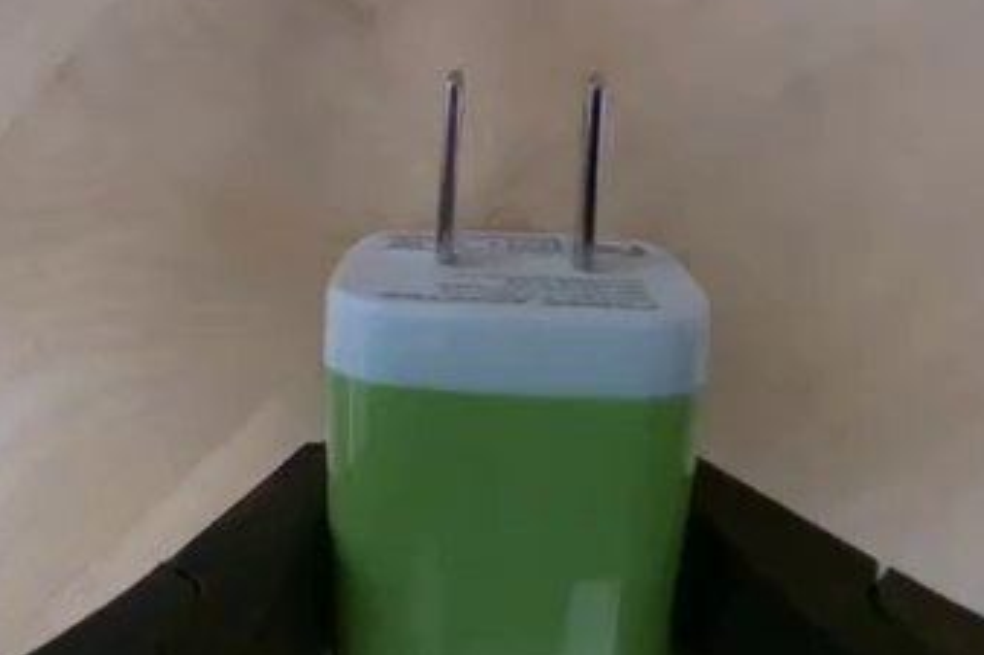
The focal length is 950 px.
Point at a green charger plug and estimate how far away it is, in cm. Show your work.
Position in the image: (516, 339)
Endpoints: (329, 389), (692, 405)
Size in the image = sqrt((692 - 329)^2 + (405 - 389)^2) = 363 px
Real size: about 3.0 cm
Depth = focal length * real size / size in the image = 950 * 3.0 / 363 = 7.9 cm
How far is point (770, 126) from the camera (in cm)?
10.1
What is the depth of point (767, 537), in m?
0.078
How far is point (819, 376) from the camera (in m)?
0.107
